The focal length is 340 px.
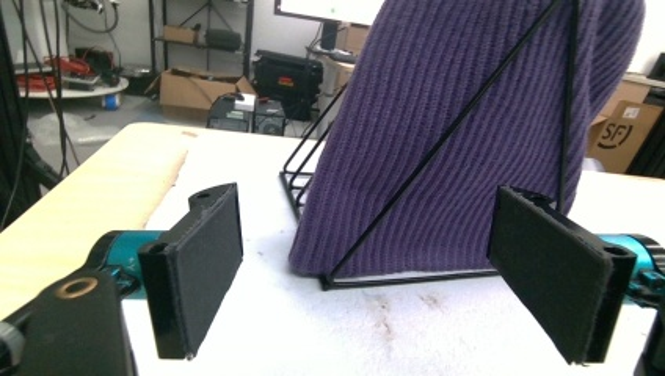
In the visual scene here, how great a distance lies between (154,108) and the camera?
255.1 cm

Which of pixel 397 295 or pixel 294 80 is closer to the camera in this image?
pixel 397 295

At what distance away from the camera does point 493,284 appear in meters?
0.24

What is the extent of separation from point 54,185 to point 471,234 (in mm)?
1200

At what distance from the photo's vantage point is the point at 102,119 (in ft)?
7.08

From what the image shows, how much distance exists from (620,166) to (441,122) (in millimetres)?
3411

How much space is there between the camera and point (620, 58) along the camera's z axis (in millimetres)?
203

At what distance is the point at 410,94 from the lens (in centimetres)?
18.4

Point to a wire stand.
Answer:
(428, 159)

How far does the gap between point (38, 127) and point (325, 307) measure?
2384 millimetres

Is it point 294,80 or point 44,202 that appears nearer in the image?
point 44,202

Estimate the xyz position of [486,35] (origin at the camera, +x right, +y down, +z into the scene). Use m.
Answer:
(0.082, -0.080, 0.178)

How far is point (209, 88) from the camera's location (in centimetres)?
235.4

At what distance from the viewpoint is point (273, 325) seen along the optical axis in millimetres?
172

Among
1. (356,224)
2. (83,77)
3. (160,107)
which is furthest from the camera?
(160,107)

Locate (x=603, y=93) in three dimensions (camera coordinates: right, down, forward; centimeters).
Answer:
(17.5, -6.0, 21.8)

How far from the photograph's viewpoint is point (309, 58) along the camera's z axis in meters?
2.65

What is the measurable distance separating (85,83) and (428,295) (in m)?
2.71
